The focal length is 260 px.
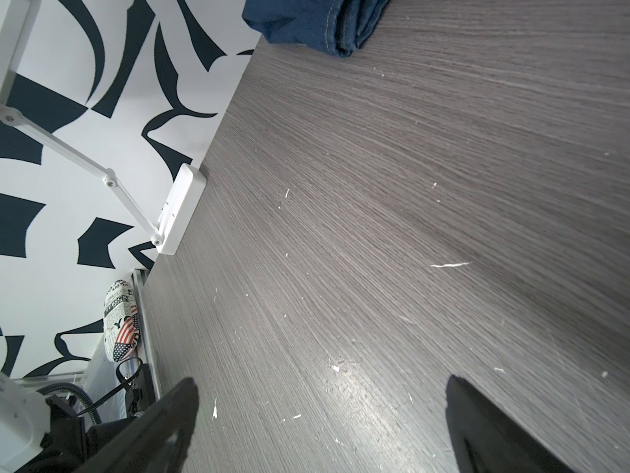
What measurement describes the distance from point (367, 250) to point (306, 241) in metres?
0.073

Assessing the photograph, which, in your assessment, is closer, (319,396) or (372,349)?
(372,349)

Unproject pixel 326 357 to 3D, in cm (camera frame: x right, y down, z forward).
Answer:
(1.0, 9.5, 22.3)

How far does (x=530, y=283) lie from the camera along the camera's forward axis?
143mm

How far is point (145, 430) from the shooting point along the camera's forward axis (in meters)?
0.079

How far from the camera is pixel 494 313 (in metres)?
0.151

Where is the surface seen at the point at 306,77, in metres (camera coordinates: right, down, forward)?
(-0.010, -0.184, 0.332)

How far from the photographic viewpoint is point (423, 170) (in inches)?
7.91

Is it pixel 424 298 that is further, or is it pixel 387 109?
pixel 387 109

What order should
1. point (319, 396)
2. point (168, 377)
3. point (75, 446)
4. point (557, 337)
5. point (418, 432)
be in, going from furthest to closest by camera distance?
point (168, 377) → point (75, 446) → point (319, 396) → point (418, 432) → point (557, 337)

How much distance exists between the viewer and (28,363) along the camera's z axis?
0.570 meters

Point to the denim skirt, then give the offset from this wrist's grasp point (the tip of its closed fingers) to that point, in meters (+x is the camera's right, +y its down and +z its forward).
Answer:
(321, 25), offset (0.002, -0.255, 0.180)

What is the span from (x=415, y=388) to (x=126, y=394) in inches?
18.20

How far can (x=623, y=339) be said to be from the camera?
4.57 inches

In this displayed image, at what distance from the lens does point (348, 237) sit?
9.27 inches

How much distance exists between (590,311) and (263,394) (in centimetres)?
25.7

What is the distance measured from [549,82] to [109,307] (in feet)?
2.222

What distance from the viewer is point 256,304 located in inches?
11.79
